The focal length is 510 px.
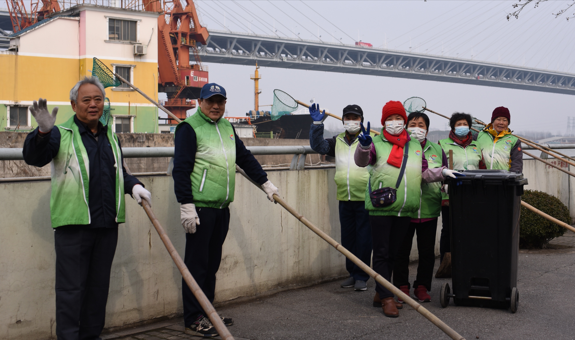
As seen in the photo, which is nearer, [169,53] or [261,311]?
[261,311]

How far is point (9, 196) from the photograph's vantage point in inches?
136

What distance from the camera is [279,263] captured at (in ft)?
16.8

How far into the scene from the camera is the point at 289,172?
17.1 feet

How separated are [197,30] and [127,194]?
135 feet

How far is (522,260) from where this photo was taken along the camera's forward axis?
6.51m

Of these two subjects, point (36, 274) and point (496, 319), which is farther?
point (496, 319)

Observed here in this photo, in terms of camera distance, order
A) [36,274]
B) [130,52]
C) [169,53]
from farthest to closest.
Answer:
[169,53] → [130,52] → [36,274]

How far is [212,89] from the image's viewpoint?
3898 mm

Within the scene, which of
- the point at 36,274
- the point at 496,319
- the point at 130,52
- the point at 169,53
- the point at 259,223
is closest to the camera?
the point at 36,274

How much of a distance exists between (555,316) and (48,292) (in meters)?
4.02

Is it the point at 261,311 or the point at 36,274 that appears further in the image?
the point at 261,311

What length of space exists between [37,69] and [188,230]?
3260 cm

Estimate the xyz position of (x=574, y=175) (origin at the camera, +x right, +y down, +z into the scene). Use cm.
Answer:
(393, 8, 697)

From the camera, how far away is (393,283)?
193 inches

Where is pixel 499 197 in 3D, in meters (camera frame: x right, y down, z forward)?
(1.82, 0.23, 4.37)

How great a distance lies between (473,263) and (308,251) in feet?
5.59

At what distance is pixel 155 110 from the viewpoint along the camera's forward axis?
113ft

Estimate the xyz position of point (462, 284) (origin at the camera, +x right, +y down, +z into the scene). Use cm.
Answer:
(154, 101, 448)

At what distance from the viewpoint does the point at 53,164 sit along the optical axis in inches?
121

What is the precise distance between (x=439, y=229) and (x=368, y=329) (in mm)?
3362

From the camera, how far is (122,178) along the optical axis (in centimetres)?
332

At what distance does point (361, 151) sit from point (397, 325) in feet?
4.67
